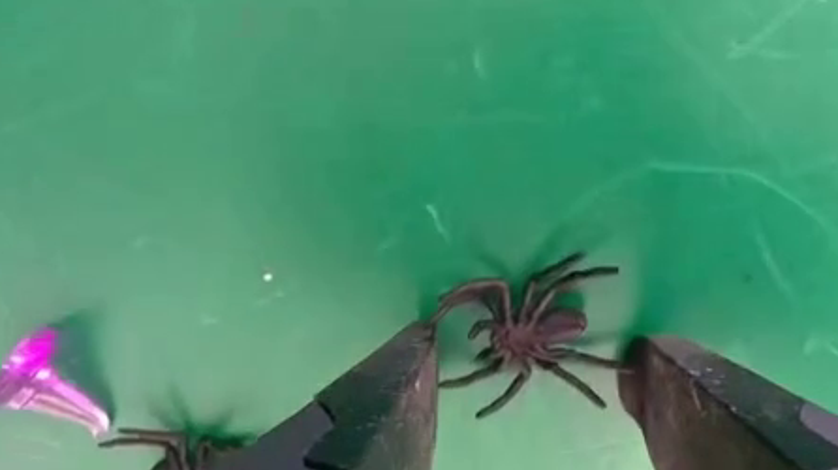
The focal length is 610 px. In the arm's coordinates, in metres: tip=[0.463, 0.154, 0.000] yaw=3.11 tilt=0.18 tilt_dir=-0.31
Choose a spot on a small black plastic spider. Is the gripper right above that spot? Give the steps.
Small black plastic spider: at (527, 335)
Going straight down, the gripper lands at: (556, 359)
Gap right in the picture: about -0.004 m
Gap up in the picture: about 0.007 m
Picture right, in the arm's axes = (cos(yaw), sin(yaw)) = (cos(3.11), sin(3.11)) = (-1.000, 0.032)
Picture up, in the arm's axes = (-sin(yaw), cos(yaw)) = (-0.032, -1.000)
Move = gap right * picture right + gap up * picture up = -0.004 * (-1.000, 0.032) + 0.007 * (-0.032, -1.000) = (0.004, -0.007) m
Goal = tip + move = (0.463, 0.154) + (0.004, -0.007) = (0.467, 0.147) m
Distance to move = sqrt(0.004^2 + (-0.007)^2) = 0.008 m
Lined up (within 0.02 m)? 0.008 < 0.02, so yes
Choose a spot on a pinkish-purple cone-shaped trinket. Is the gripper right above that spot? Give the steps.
Pinkish-purple cone-shaped trinket: at (32, 380)
Going straight down, the gripper lands at: (556, 359)
Gap right in the picture: about -0.100 m
Gap up in the picture: about -0.008 m
Picture right, in the arm's axes = (cos(yaw), sin(yaw)) = (cos(3.11), sin(3.11)) = (-1.000, 0.032)
Picture up, in the arm's axes = (-sin(yaw), cos(yaw)) = (-0.032, -1.000)
Move = gap right * picture right + gap up * picture up = -0.100 * (-1.000, 0.032) + (-0.008) * (-0.032, -1.000) = (0.100, 0.005) m
Goal = tip + move = (0.463, 0.154) + (0.100, 0.005) = (0.563, 0.159) m
Distance to move = sqrt(0.100^2 + 0.005^2) = 0.100 m
Lined up (within 0.02 m)? 0.100 >= 0.02, so no
